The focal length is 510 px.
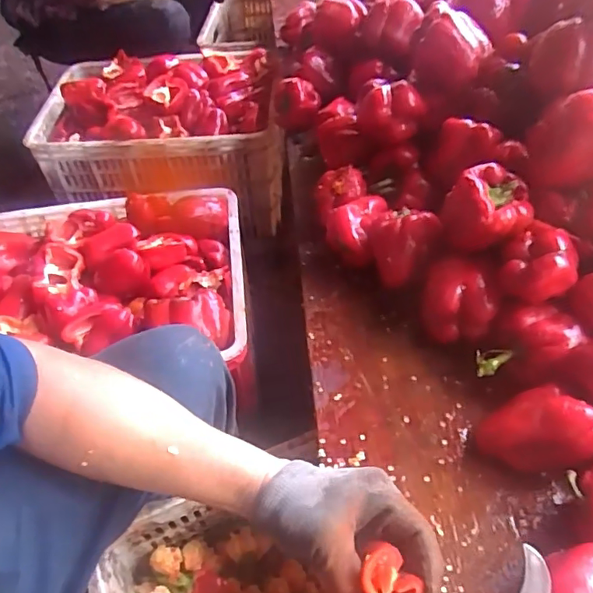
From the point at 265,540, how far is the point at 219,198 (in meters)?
0.545

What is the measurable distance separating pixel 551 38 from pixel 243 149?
0.559 metres

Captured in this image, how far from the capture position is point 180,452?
14.47 inches

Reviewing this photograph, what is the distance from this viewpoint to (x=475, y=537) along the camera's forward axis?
46.3cm

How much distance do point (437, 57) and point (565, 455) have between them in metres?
0.504

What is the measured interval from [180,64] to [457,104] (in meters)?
0.664

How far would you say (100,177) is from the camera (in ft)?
3.594

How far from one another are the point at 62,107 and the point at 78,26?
0.803 ft

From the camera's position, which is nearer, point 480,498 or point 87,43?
point 480,498

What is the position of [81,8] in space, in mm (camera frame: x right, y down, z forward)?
(-483, -637, 1163)

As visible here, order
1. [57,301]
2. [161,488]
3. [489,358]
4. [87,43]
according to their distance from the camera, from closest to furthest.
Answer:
[161,488] < [489,358] < [57,301] < [87,43]

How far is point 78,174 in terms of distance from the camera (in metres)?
1.052

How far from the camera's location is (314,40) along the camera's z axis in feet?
3.070

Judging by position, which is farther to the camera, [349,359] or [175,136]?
[175,136]

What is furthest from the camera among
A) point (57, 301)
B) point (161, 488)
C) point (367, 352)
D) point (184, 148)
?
point (184, 148)

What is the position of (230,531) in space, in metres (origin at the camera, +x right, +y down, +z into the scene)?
(-0.088, 0.312, 0.650)

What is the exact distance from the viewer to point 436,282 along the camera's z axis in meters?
0.583

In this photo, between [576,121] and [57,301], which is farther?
[57,301]

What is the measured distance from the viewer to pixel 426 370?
582mm

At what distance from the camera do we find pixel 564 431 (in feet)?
1.510

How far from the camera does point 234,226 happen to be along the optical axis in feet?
2.711

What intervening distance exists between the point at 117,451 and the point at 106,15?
1.130 m

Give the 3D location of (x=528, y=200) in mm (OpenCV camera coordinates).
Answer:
(243, -99, 573)
